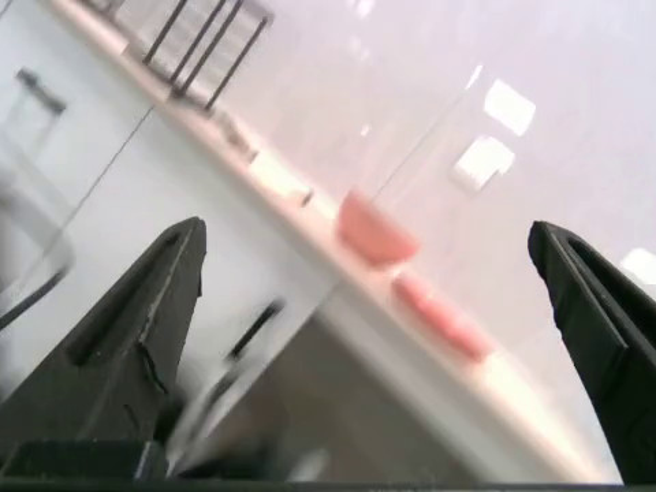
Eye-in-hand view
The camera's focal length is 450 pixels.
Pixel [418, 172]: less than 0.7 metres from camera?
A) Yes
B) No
B
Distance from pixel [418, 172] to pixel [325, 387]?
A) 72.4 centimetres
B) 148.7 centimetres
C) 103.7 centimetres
A
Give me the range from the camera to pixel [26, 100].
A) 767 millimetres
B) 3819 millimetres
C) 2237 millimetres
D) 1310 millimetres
A
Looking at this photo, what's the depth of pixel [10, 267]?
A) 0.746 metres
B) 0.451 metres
A
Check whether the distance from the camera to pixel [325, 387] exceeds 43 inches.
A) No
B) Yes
A
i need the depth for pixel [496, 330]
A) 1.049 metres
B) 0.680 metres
A
